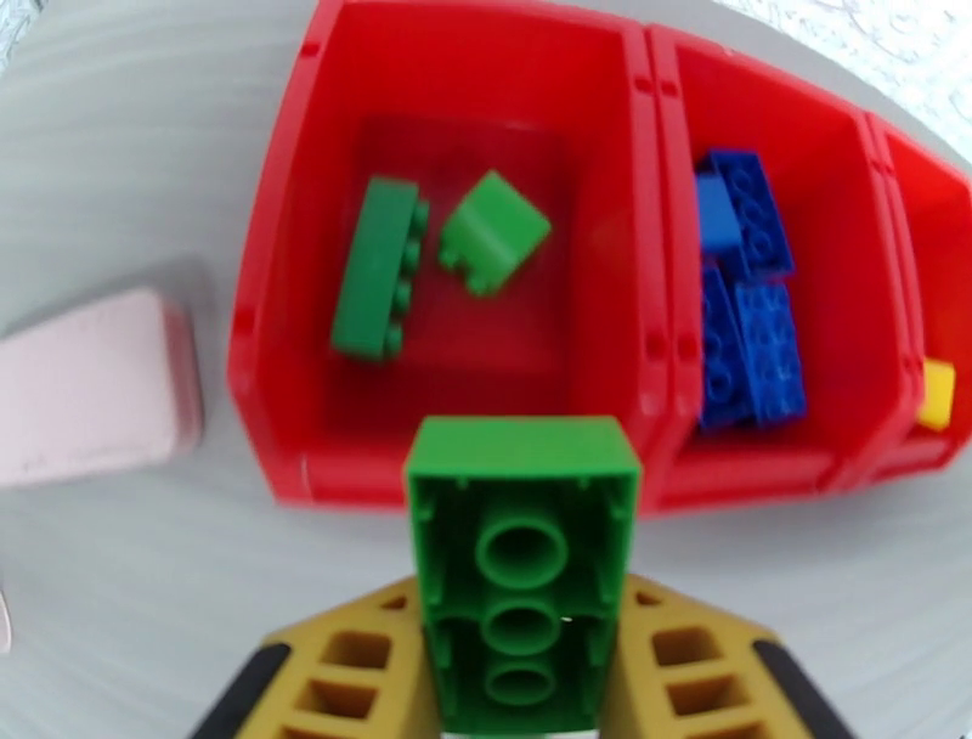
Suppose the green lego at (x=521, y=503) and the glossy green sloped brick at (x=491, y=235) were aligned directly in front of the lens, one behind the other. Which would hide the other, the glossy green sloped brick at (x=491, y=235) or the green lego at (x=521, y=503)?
the green lego
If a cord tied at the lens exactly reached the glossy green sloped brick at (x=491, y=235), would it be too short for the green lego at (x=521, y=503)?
no
